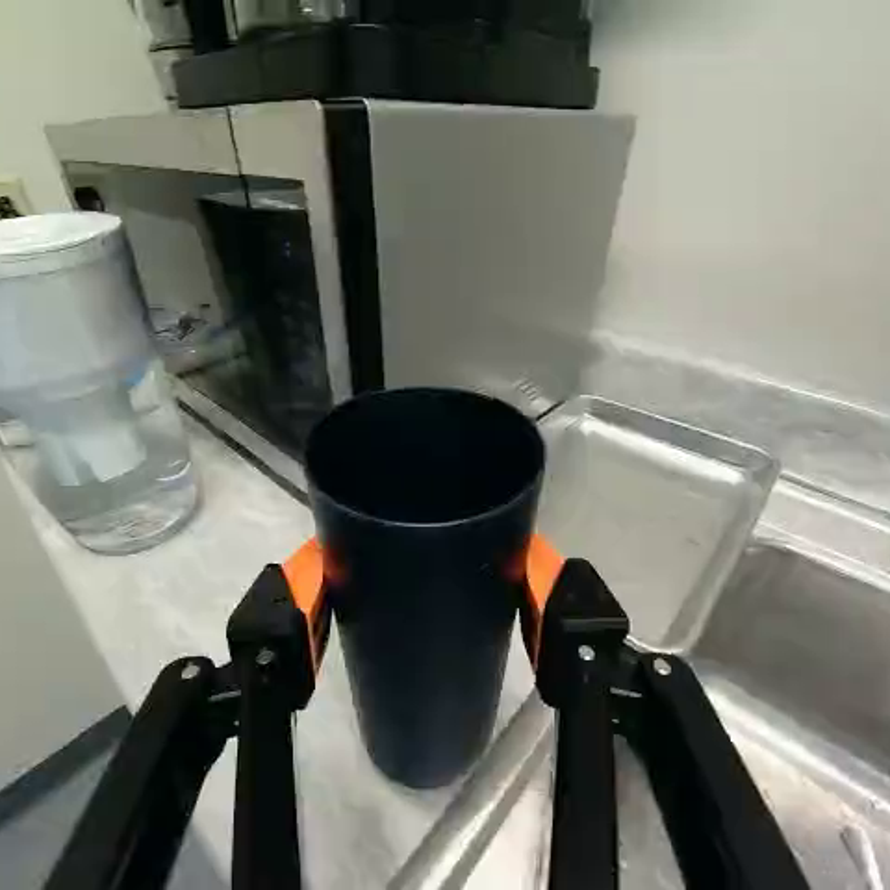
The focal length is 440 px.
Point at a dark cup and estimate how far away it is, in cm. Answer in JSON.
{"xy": [432, 640], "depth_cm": 13.1}
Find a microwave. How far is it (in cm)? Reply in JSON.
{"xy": [483, 251], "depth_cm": 32.6}
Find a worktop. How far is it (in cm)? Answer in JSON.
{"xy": [241, 507], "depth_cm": 44.7}
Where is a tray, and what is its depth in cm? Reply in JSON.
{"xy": [649, 507], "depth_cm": 45.5}
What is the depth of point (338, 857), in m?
0.229
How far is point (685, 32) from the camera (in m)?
0.409
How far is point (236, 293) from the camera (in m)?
0.343
